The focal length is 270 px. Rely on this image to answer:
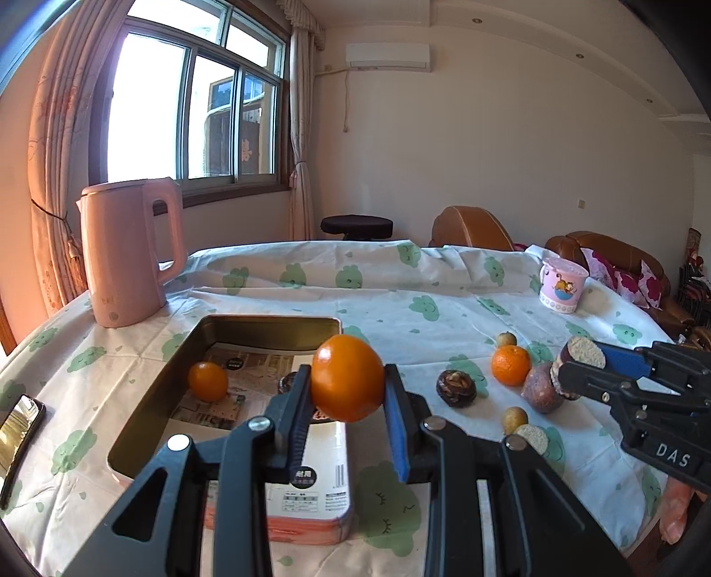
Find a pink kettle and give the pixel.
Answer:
[126,248]

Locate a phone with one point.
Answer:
(17, 421)

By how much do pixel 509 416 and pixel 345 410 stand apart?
0.163 m

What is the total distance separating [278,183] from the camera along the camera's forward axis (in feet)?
6.960

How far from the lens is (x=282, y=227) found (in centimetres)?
225.0

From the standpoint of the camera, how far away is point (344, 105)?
209.8 centimetres

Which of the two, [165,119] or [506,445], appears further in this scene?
[165,119]

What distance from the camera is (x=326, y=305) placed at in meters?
0.392

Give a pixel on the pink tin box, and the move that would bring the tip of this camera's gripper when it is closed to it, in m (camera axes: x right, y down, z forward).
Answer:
(311,484), offset (-0.024, 0.086, 0.021)

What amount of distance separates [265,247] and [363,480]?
40.8 centimetres

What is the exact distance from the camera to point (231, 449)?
0.206ft

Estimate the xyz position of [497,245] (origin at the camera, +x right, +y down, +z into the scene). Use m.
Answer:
(0.774, -0.300, 1.229)

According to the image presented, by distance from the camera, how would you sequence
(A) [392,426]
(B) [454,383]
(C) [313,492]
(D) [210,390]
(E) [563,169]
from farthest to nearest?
(E) [563,169], (B) [454,383], (D) [210,390], (C) [313,492], (A) [392,426]

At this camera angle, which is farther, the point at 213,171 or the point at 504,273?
the point at 213,171

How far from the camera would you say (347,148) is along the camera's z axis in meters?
2.283

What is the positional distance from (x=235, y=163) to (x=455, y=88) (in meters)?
2.073

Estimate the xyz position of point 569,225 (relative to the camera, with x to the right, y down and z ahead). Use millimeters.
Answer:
(2284, -811, 2021)

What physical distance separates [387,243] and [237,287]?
11.01 inches

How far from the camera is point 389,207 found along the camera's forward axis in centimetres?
245.5

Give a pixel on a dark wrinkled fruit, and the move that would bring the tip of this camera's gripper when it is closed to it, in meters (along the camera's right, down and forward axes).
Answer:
(456, 388), offset (0.095, 0.039, 0.086)

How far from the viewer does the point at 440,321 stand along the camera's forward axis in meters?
0.360
